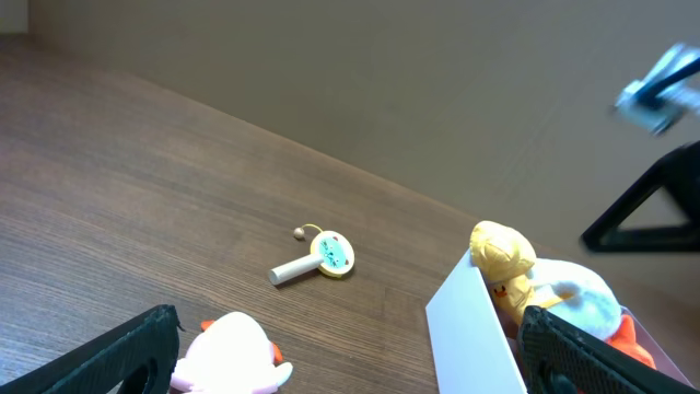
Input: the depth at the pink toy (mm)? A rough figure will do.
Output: 207 millimetres
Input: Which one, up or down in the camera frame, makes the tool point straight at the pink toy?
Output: Down
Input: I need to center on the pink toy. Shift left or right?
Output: Left
